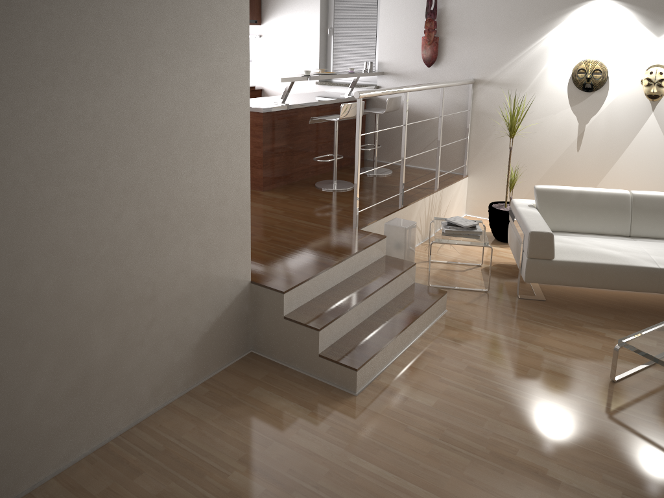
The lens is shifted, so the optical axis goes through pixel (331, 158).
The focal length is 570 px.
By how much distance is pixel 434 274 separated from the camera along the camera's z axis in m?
4.65

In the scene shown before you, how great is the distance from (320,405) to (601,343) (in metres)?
1.91

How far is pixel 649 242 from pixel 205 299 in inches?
133

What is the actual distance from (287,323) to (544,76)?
12.3 ft

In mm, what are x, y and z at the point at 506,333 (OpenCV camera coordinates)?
(1146, 1151, 3723)

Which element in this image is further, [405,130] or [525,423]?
[405,130]

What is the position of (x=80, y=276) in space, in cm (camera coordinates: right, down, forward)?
(-107, 50, 241)

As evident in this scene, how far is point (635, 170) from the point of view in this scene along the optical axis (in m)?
5.27

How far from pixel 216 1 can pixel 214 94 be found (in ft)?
1.53

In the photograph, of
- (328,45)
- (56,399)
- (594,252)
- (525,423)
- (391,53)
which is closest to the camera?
(56,399)

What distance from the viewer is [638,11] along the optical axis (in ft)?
16.6

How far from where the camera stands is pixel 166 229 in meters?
2.78

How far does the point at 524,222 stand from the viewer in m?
4.21

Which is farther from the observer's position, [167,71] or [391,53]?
[391,53]

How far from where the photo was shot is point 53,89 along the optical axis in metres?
2.21

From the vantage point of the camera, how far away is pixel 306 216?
4.61 meters

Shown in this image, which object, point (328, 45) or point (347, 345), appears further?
point (328, 45)

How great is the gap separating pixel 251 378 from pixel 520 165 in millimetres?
3789

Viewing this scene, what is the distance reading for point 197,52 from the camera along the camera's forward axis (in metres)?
2.79

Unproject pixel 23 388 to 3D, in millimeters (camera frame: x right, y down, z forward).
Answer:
(-1234, 921, 2269)

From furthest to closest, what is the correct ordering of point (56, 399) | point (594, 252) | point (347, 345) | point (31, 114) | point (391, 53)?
point (391, 53) > point (594, 252) > point (347, 345) > point (56, 399) > point (31, 114)

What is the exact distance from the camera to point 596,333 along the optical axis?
375 cm

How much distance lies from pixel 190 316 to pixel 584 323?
8.70 ft
